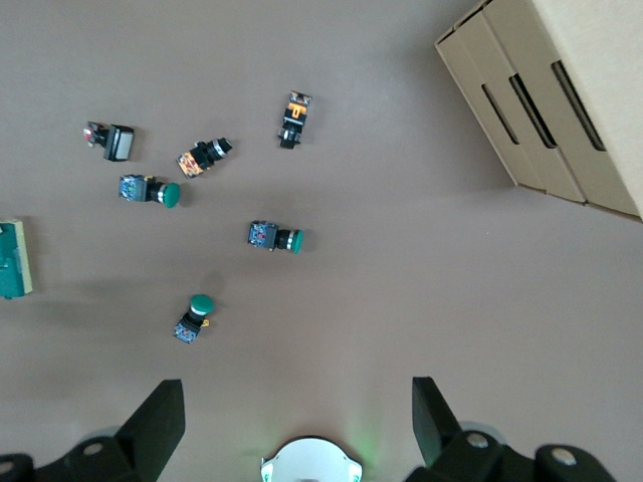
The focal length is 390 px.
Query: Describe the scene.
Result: Several small electrical-looking parts, some with round teal caps, are scattered on a plain grey surface. A beige box with dark slots sits at the upper right, and a teal object is cut off at the left edge. Black gripper fingers and a white rounded object appear along the bottom.
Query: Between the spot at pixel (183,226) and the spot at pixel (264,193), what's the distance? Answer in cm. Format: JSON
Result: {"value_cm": 14.1}
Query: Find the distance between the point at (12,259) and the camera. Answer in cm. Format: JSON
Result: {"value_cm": 59.9}
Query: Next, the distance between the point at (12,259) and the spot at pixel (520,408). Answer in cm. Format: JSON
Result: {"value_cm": 88.9}
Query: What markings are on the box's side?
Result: It has long, narrow dark slots on its beige panels.
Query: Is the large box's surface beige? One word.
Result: Yes
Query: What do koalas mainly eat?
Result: Eucalyptus leaves
